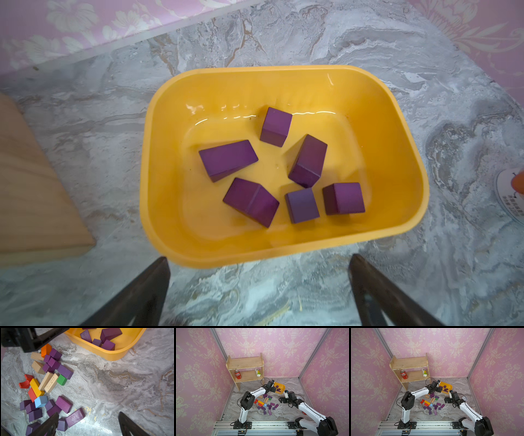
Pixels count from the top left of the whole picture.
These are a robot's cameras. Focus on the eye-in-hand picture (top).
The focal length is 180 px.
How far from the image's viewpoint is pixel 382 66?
0.993 ft

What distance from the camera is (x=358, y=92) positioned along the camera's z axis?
21.6 centimetres

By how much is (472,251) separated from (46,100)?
537mm

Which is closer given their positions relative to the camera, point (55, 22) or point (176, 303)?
point (176, 303)

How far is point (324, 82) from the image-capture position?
0.693 ft

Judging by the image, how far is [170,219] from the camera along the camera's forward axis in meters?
0.163

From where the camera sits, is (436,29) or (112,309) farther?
(436,29)

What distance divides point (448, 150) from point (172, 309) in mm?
390

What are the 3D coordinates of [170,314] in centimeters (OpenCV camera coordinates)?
(-8.1, 13.3, 16.8)

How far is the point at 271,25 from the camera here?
0.305 m

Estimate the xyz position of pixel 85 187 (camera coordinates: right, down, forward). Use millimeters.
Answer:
(-185, 28, 194)

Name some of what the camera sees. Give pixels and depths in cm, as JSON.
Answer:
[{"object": "storage bin", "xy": [159, 168], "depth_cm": 15.9}]

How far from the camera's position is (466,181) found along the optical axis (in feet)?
0.816

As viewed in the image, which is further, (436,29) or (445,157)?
(436,29)

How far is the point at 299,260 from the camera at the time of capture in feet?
0.638

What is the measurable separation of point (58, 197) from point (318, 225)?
0.854ft

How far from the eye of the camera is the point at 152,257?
18.0cm

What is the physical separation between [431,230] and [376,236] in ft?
0.460
